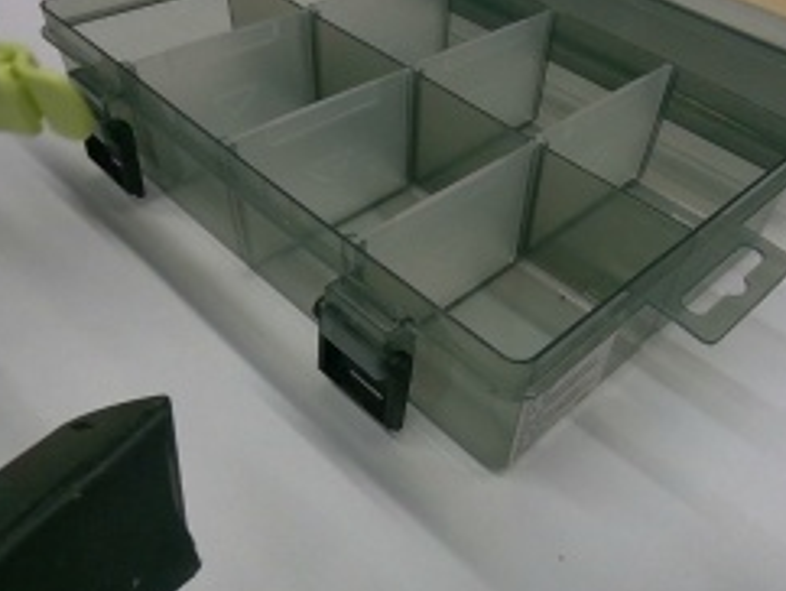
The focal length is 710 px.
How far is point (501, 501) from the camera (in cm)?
16.3
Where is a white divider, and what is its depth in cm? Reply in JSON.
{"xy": [492, 69], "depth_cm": 23.0}
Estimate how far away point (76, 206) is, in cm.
21.7
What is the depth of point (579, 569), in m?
0.154
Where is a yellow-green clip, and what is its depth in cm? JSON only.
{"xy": [8, 95], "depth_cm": 12.5}
